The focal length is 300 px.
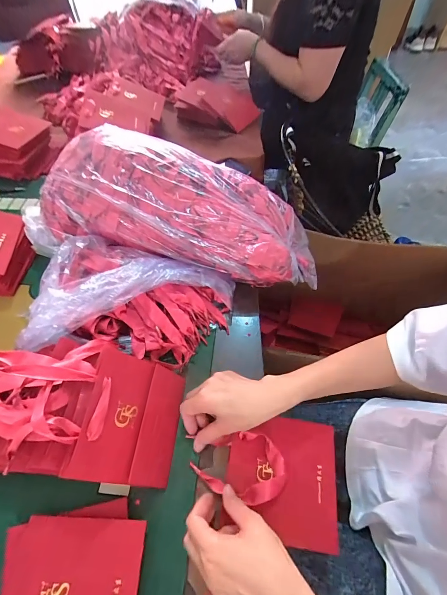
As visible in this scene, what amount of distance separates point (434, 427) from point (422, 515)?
0.123 metres

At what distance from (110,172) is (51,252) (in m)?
0.180

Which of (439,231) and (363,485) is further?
(439,231)

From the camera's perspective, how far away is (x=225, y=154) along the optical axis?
0.858 metres

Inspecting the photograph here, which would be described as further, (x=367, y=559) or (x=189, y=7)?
(x=189, y=7)

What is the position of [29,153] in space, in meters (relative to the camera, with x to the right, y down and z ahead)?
(-0.451, -0.336, 0.693)

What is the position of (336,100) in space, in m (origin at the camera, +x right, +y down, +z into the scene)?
(0.367, -0.643, 0.974)

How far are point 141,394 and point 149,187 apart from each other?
337 millimetres

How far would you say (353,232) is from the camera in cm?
94.3

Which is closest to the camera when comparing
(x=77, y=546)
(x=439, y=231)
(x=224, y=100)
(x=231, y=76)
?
(x=77, y=546)

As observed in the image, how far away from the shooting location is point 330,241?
0.726 metres

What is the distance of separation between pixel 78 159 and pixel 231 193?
288mm

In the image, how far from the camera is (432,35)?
1935 millimetres

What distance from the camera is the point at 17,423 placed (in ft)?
1.021

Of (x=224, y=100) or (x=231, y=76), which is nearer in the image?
(x=224, y=100)

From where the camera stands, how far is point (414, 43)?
1.966 metres

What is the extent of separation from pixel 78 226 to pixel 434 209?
1.384 meters

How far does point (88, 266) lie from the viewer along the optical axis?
489mm

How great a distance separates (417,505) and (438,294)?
1.905 ft

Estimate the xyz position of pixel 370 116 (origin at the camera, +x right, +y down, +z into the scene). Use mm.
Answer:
(522, -641, 1056)

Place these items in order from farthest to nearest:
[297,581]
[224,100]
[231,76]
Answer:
[231,76]
[224,100]
[297,581]

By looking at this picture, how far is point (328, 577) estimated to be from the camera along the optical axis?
39.2 cm
